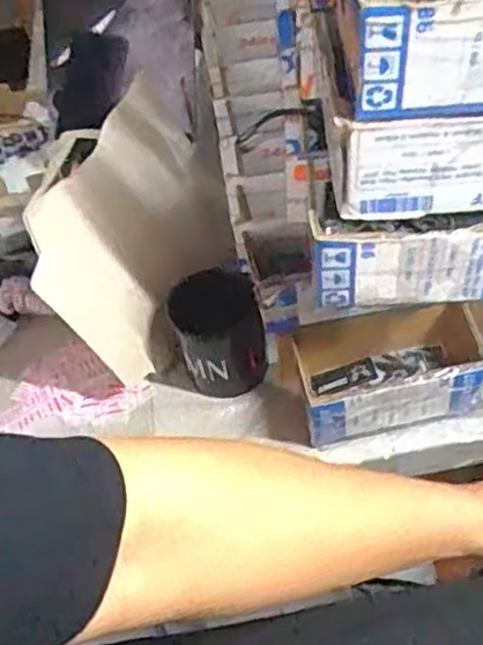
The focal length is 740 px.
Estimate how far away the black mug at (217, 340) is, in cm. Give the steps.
Endpoints: (201, 270), (242, 395)
Physical size ≈ 12.0 cm
Apparent size = sqrt((242 - 201)^2 + (395 - 270)^2) = 132 px
Distance = focal length * physical size / apparent size = 740 * 12.0 / 132 = 67.3 cm
